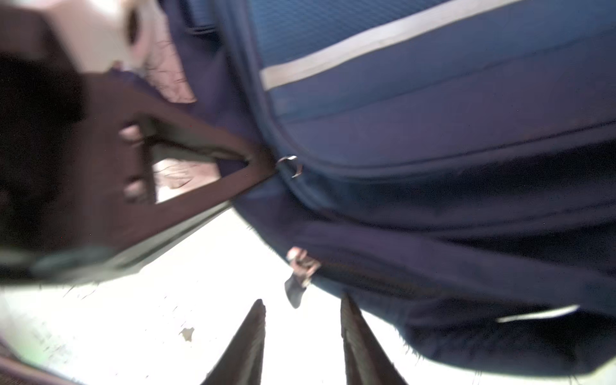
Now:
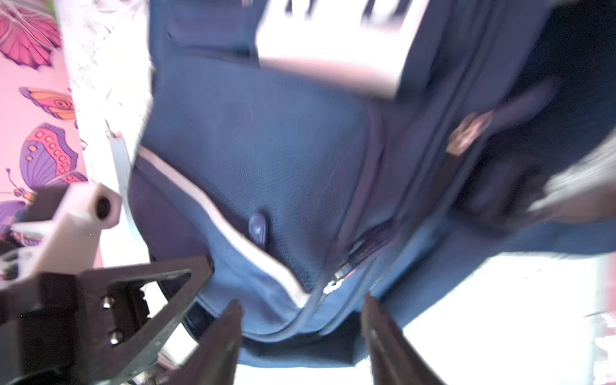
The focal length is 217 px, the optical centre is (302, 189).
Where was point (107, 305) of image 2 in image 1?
moved
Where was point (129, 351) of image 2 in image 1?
moved
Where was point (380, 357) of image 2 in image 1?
on the gripper
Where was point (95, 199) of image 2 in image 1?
moved
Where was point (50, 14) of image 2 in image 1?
out of view
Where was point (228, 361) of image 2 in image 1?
on the gripper
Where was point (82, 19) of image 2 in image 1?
out of view
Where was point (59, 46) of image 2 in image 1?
out of view
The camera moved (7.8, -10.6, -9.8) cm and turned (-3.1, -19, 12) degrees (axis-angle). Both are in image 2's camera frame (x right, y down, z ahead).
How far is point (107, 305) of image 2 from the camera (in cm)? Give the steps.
Match in image 1: it moved, so can't triangulate
Depth by eye ≈ 13.6 cm
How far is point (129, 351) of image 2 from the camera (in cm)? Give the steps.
Match in image 1: it moved, so can't triangulate
Depth by eye ≈ 12.6 cm
